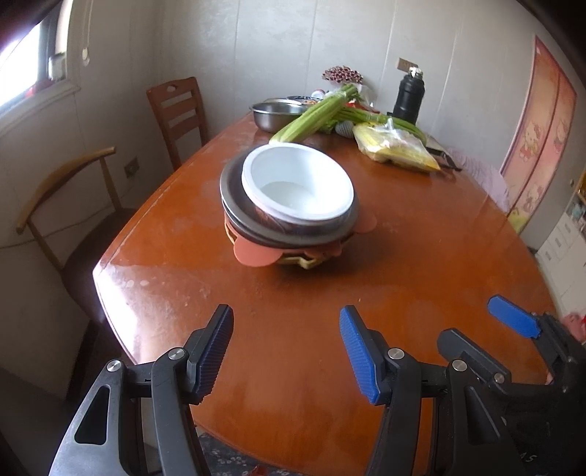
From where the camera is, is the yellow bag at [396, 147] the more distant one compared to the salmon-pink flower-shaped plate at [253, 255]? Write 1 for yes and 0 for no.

1

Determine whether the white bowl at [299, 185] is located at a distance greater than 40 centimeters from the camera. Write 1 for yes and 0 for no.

0

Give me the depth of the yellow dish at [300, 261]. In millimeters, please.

209 millimeters

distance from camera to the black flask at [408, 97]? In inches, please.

23.7 inches

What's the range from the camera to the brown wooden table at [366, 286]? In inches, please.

9.0 inches

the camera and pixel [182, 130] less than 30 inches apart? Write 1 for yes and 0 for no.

0

